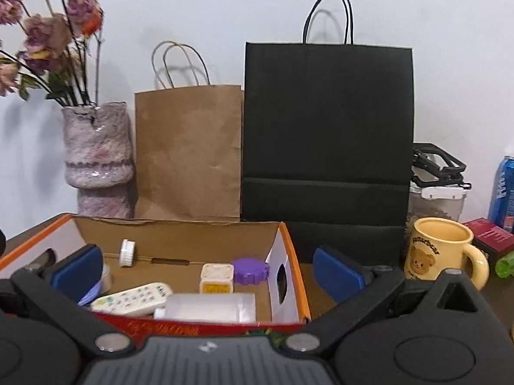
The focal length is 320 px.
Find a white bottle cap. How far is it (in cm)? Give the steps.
Location: (127, 252)
Endpoints: (125, 267), (129, 239)
Span in pixels = √((129 - 125)² + (267 - 239)²) = 28 px
True span ≈ 4.2 cm
Distance from the camera = focal length · true span / span in pixels = 320 · 4.2 / 28 = 48.0 cm
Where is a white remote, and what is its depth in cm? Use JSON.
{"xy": [135, 299], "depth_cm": 33.9}
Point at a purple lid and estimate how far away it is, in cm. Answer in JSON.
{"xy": [250, 270], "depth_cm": 42.0}
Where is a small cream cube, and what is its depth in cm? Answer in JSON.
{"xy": [217, 278], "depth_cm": 36.6}
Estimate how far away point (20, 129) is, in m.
0.73
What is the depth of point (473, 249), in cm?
30.1
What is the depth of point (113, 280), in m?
0.42
